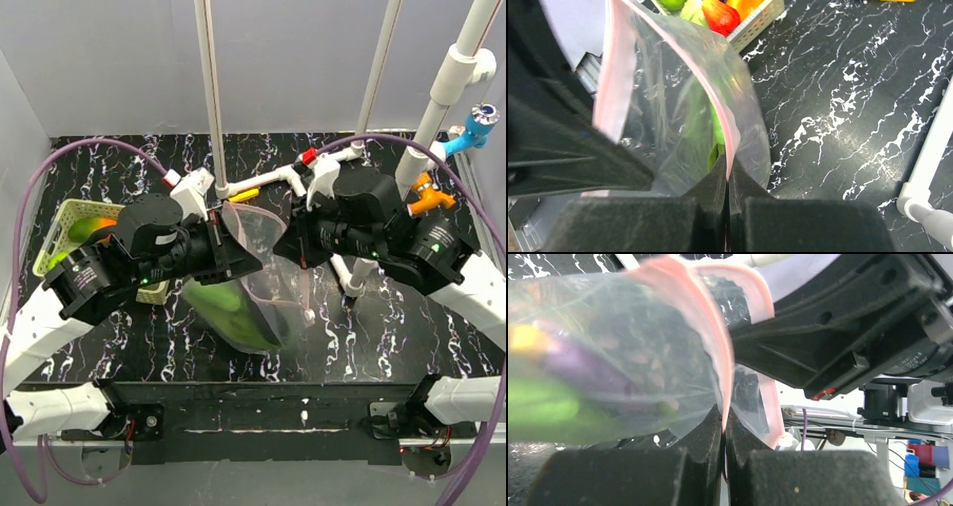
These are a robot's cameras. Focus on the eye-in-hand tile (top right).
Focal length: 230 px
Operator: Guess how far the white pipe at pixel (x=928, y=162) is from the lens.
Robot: 13.4 in
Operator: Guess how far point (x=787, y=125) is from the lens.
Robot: 17.6 in
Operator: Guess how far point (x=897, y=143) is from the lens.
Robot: 14.9 in
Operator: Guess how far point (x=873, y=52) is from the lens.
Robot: 16.0 in
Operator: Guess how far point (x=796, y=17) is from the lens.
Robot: 18.4 in
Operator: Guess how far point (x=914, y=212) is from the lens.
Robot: 12.1 in
